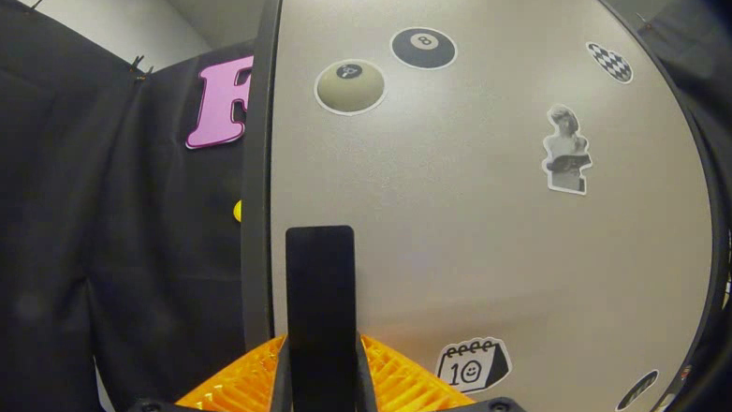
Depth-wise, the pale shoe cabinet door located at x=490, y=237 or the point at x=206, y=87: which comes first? The pale shoe cabinet door located at x=490, y=237.
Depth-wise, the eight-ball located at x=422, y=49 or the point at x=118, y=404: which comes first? The eight-ball located at x=422, y=49.
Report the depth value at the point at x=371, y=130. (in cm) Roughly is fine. Approximately 17 cm.
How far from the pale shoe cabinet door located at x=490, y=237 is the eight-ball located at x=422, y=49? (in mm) Approximately 152 mm.
